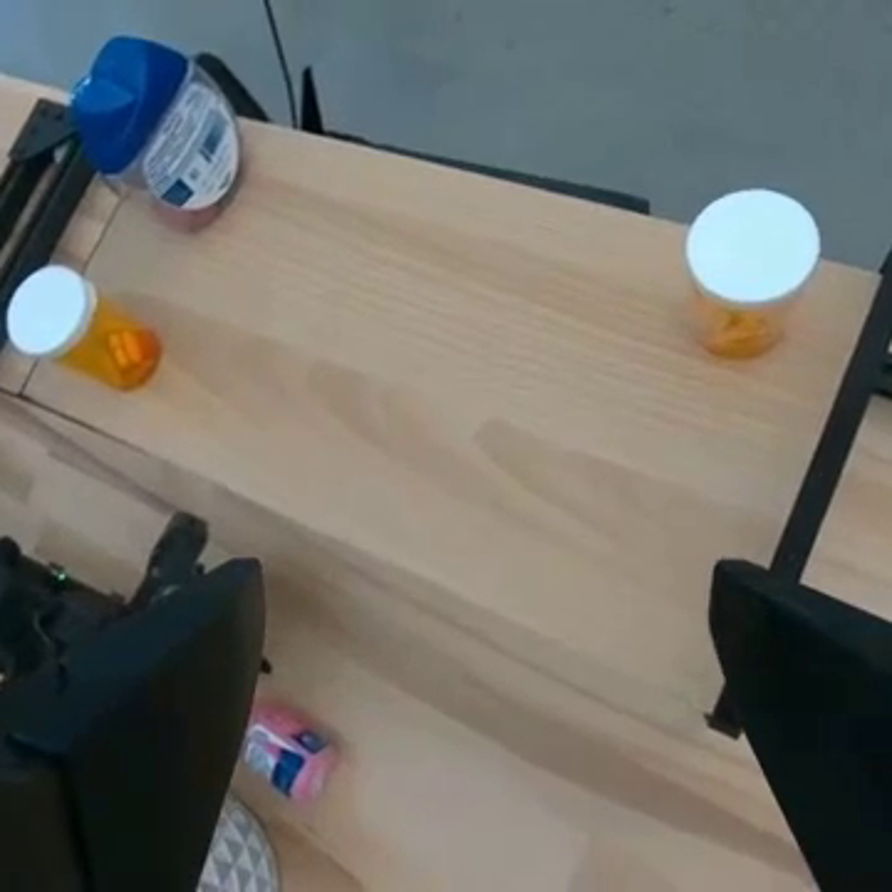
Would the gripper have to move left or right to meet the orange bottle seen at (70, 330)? left
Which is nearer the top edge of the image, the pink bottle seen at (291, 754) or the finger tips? the finger tips
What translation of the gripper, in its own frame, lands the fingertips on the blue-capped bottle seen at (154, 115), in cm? left 13.7cm, up 7.1cm, forward 31.6cm
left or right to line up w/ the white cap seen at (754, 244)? right
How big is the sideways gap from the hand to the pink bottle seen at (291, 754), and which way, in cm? left 8.6cm
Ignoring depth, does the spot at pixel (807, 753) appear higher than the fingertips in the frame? no
